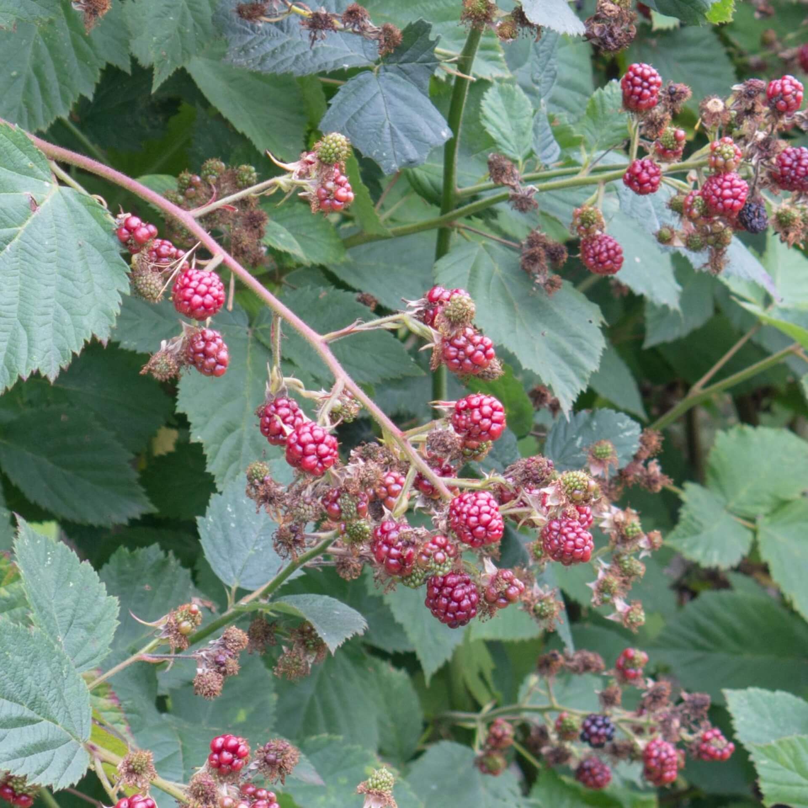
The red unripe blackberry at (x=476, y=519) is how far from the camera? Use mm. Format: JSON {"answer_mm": 340}
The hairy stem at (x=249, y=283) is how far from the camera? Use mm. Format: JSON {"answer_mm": 369}
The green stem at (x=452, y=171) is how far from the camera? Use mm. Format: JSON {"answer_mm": 474}
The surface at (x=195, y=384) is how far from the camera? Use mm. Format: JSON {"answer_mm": 447}
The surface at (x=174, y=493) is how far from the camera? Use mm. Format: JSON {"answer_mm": 534}
